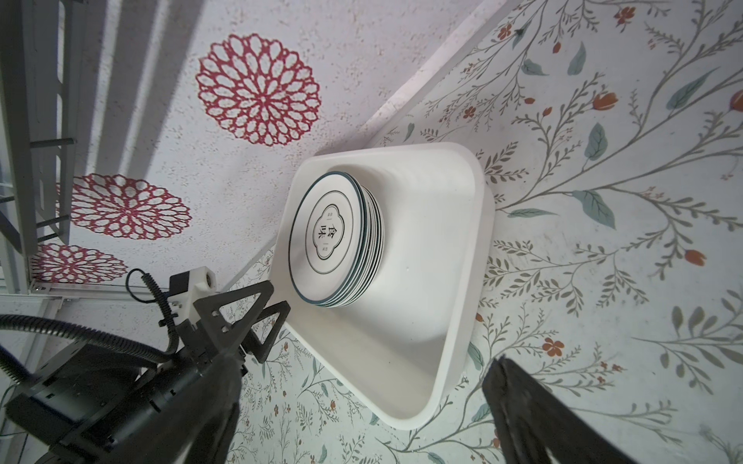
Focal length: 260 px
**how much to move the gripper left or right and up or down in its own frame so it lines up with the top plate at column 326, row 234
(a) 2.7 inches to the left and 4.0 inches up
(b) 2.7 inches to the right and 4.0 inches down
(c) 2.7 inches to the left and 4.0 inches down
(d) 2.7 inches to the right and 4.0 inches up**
(c) 2.7 inches to the left and 4.0 inches down

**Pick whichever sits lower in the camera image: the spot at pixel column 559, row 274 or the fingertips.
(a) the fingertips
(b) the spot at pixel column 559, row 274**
(a) the fingertips

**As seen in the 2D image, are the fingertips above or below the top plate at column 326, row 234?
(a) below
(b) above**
(a) below

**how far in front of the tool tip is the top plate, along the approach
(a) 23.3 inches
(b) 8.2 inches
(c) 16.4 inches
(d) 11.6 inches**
(d) 11.6 inches

